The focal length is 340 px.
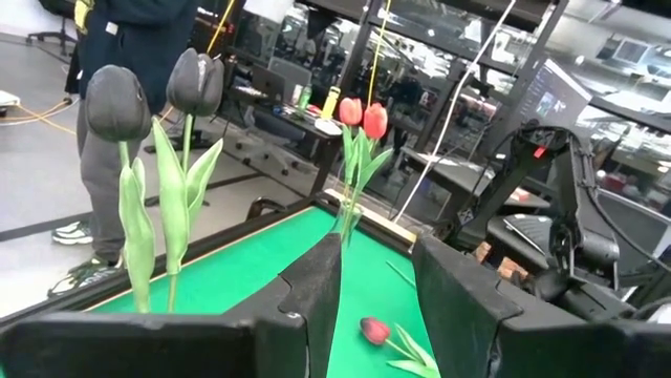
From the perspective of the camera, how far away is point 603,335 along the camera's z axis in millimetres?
38

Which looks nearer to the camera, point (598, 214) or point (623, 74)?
point (598, 214)

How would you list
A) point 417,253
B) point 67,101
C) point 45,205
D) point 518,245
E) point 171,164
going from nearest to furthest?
point 417,253 < point 171,164 < point 518,245 < point 45,205 < point 67,101

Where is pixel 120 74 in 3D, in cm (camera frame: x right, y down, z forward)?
(-14.6, -7.9, 22.5)

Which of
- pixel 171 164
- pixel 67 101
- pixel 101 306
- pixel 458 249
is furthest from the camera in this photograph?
pixel 67 101

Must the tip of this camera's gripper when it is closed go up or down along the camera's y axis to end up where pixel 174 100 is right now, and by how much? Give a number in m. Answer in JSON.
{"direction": "up", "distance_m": 0.089}

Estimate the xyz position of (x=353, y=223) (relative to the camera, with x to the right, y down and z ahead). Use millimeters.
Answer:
(29, 57, 639)

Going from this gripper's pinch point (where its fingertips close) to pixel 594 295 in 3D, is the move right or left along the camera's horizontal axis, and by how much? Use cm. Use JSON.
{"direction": "right", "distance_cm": 34.3}

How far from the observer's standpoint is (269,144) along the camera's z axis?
3.71 m

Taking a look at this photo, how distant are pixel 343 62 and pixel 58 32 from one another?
141.25 inches

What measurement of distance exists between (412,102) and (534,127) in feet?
10.24

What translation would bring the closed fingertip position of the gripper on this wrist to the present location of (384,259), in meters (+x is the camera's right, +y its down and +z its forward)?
(0.100, 0.143, 0.710)

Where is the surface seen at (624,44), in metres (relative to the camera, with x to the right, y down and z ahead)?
(2.763, -1.427, 3.251)

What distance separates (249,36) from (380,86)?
1523 mm

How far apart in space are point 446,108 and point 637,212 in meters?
1.39

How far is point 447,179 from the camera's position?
1.30 metres

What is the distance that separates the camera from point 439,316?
82mm

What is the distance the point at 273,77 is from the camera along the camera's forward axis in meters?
2.60

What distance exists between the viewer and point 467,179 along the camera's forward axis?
135.7 centimetres

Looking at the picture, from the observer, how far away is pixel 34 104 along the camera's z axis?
2821 mm

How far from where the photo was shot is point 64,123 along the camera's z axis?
274.0 centimetres

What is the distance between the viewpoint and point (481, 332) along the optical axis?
0.203 ft

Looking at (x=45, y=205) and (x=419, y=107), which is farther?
(x=419, y=107)

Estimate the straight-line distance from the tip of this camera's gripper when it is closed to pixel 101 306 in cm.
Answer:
46.3

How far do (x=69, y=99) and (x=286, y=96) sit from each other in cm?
225.2

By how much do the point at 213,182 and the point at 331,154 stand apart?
1000 mm
